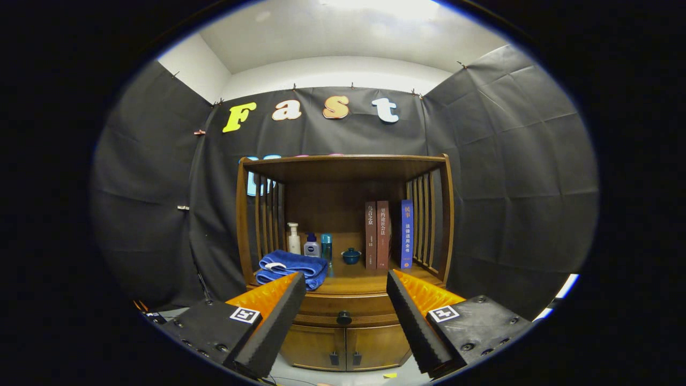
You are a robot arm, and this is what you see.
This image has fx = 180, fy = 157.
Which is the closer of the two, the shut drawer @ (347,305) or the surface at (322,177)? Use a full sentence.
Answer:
Between the surface at (322,177) and the shut drawer @ (347,305), the nearer to the camera turns out to be the shut drawer @ (347,305).
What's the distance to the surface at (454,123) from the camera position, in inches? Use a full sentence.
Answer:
From where the picture was taken, the surface at (454,123) is about 39.6in away.
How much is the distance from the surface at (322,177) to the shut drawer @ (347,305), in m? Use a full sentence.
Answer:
Between the surface at (322,177) and the shut drawer @ (347,305), the distance is 0.498m.
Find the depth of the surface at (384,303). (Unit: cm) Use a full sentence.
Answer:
From the viewpoint of this photo, the surface at (384,303) is 35.6cm away.
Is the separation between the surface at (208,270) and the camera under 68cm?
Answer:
No.
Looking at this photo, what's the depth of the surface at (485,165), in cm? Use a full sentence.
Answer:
Looking through the camera, the surface at (485,165) is about 75.9cm away.
